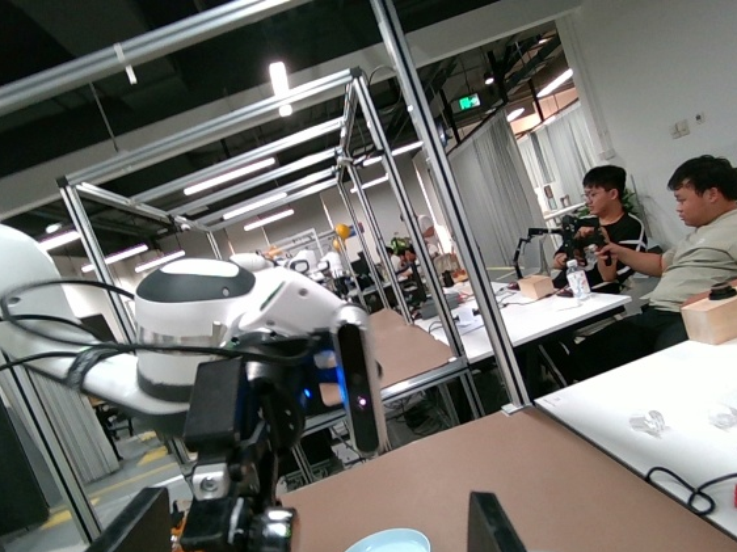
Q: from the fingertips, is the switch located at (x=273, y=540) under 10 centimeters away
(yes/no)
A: No
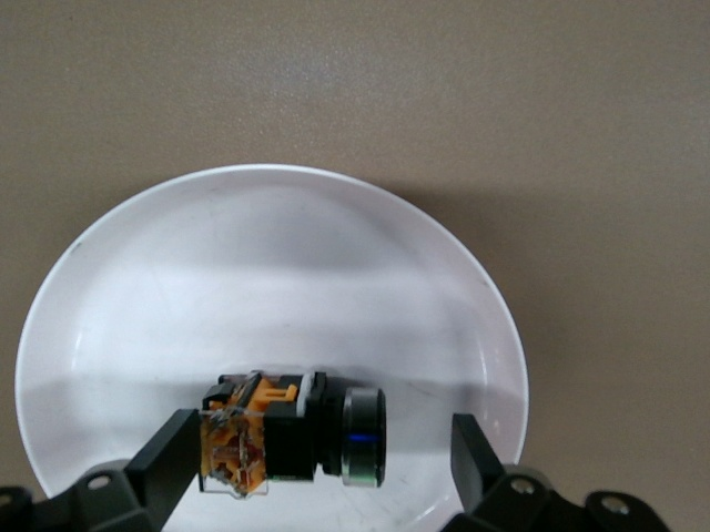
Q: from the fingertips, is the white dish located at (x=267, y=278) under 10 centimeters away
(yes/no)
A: Yes
